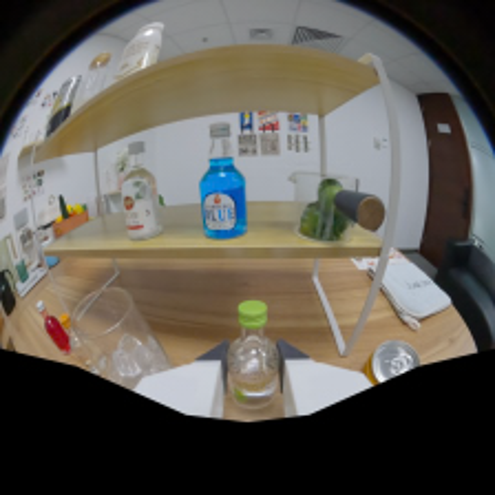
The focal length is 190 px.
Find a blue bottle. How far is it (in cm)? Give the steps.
Position in the image: (222, 188)
Endpoints: (201, 183), (243, 179)
Apparent span = sqrt((243 - 201)^2 + (183 - 179)^2) = 42 px
True span ≈ 3.4 cm
Distance = focal length * true span / apparent span = 190 * 3.4 / 42 = 15.4 cm
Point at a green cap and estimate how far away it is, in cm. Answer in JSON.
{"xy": [257, 321], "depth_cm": 10.1}
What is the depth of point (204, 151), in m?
1.724
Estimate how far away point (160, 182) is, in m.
1.863
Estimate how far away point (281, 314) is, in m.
0.292
